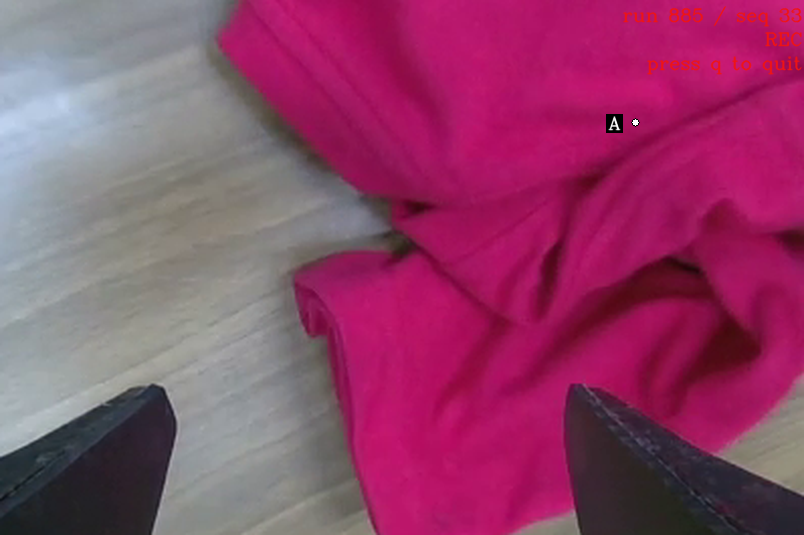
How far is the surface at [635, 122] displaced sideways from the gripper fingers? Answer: Right: 6.9 centimetres
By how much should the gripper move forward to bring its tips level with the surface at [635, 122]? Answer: 8.9 centimetres
